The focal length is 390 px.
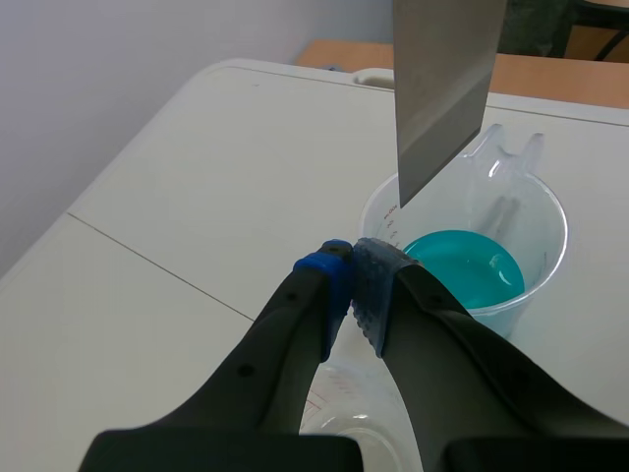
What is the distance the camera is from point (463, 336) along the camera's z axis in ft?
0.23

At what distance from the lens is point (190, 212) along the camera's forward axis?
0.37 m

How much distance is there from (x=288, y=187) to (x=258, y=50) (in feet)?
1.74

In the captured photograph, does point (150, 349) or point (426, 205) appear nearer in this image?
point (426, 205)

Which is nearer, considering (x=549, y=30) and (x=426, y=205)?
(x=426, y=205)

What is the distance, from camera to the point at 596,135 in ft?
0.96

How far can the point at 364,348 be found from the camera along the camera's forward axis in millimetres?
257

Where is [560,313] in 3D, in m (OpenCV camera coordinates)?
(0.148, 0.042, 0.233)

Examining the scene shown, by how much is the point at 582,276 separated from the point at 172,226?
0.33 meters

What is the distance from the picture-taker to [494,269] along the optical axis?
0.23 meters

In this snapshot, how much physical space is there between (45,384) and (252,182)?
246 mm

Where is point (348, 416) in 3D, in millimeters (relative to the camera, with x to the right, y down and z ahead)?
(19, 107, 238)

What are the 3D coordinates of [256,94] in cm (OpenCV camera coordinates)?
(-7.2, -17.4, 45.0)

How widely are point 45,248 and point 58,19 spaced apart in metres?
0.30

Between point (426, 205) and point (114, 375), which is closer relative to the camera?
point (426, 205)

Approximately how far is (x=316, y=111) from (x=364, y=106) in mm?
50

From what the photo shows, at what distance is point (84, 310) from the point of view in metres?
0.35

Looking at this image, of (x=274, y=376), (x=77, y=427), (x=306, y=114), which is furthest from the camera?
(x=306, y=114)

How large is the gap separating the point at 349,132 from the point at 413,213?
0.521 ft

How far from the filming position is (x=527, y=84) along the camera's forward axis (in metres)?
0.66

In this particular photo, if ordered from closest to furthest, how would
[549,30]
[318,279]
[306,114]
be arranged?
[318,279], [306,114], [549,30]

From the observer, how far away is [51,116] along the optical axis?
0.51 metres

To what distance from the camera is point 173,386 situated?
0.28 metres
